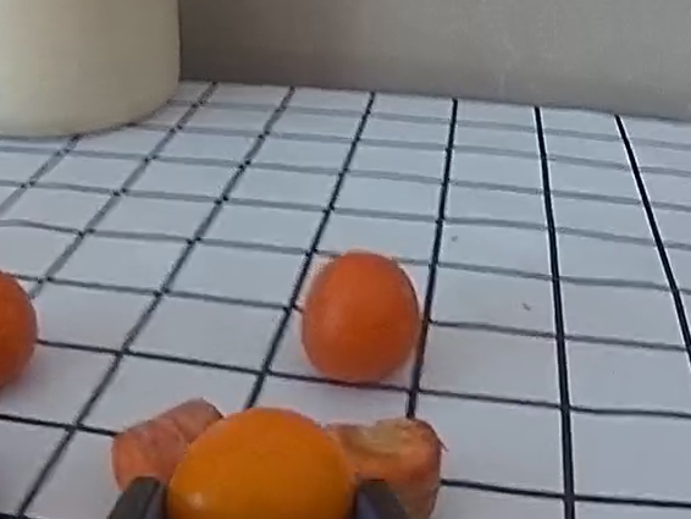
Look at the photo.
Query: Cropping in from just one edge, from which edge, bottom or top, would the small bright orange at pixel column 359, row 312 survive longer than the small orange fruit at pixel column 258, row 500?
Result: Bottom.
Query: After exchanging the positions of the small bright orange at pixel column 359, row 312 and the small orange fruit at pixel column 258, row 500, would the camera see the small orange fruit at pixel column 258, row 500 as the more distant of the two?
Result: Yes.
